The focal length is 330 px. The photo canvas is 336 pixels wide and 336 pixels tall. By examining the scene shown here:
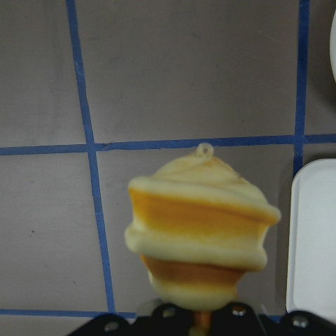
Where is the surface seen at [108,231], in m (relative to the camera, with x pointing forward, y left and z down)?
(0.418, 0.077, 0.081)

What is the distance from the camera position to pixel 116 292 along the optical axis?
444 mm

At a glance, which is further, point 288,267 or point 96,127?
point 288,267

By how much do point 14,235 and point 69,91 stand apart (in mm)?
209

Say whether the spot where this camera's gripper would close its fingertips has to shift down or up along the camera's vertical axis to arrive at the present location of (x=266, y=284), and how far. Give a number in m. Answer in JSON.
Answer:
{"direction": "down", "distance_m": 0.091}

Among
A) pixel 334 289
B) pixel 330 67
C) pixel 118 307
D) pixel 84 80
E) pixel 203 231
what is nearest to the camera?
pixel 203 231

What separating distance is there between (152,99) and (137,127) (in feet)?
0.119

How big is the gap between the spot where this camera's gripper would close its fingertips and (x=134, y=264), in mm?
283

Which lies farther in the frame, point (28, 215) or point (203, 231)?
point (28, 215)

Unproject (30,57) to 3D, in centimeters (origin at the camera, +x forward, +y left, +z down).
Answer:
(36.5, 15.4, -12.4)

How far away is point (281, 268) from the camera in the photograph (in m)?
0.406

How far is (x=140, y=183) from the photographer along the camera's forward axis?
0.373 ft

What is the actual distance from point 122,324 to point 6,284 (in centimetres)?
43.0

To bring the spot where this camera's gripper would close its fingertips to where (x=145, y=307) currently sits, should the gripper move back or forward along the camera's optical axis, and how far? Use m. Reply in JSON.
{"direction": "back", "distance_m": 0.040}

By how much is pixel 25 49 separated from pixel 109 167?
162 mm

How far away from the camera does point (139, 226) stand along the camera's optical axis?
0.112 m

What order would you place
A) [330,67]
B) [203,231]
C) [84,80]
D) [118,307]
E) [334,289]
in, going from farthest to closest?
1. [118,307]
2. [334,289]
3. [84,80]
4. [330,67]
5. [203,231]

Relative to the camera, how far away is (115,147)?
38.5cm

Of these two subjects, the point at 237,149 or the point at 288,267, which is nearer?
the point at 237,149

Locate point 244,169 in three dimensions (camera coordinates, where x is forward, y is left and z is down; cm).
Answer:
(37.5, -8.8, 0.1)

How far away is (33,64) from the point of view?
0.367 m

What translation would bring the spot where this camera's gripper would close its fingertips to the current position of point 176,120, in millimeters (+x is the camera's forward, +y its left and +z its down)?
(207, 3, -112)

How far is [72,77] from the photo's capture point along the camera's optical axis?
366 millimetres

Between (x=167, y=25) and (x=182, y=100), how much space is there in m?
0.078

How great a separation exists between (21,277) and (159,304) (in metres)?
0.400

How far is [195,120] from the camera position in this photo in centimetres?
36.5

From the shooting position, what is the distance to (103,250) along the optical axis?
1.400 feet
